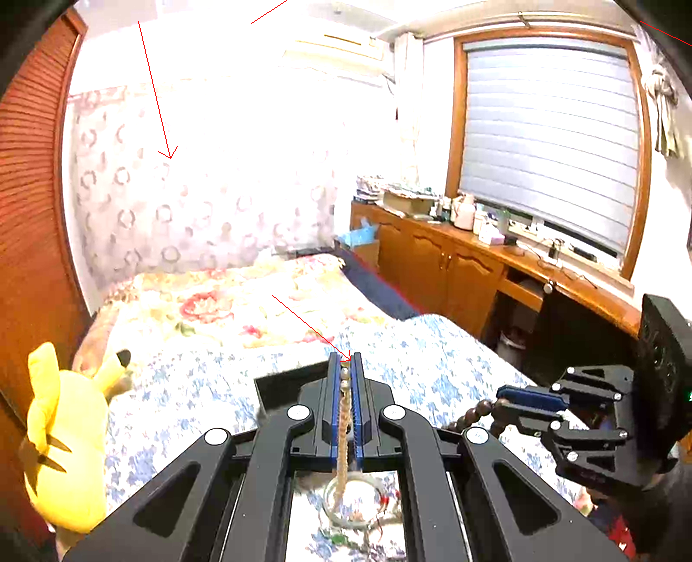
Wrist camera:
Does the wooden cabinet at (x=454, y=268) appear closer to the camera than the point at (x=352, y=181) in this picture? Yes.
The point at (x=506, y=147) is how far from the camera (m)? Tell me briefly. I'd say 1.40 metres.
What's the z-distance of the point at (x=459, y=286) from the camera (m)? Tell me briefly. 1.51 metres or so.
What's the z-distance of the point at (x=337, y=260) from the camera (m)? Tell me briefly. The point at (x=337, y=260) sits about 1.54 metres away.
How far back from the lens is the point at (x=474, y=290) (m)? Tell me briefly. I'd estimate 1.41 metres.
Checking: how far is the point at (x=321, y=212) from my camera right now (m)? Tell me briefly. About 2.20 metres.
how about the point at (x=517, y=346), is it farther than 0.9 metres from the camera Yes.
